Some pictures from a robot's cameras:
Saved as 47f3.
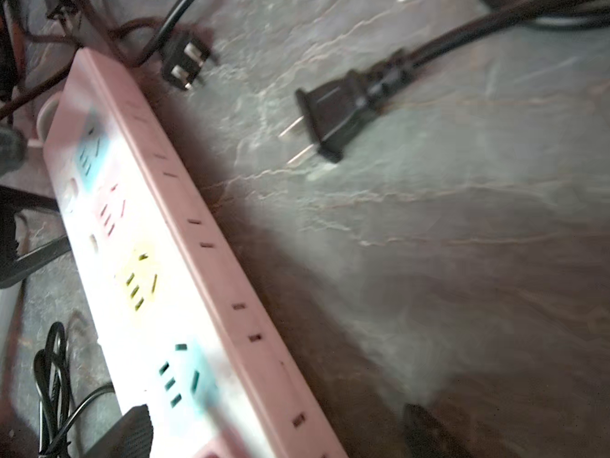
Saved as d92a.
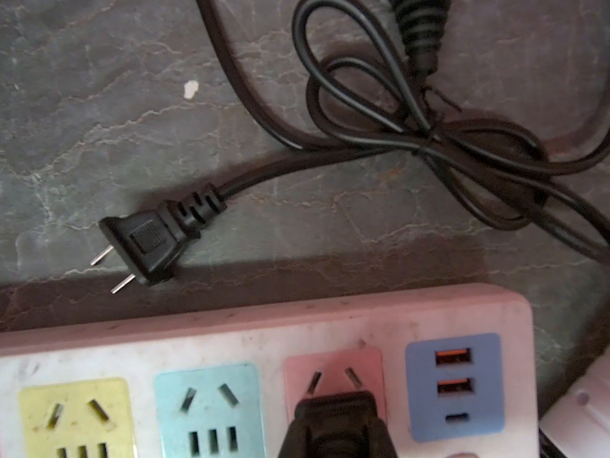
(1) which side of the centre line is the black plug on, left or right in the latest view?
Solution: left
